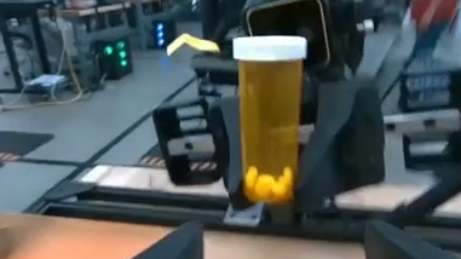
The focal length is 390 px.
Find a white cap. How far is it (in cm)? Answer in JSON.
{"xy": [270, 49], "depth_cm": 13.5}
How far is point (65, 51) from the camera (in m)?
4.078
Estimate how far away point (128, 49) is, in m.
4.778
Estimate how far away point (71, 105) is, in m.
3.839
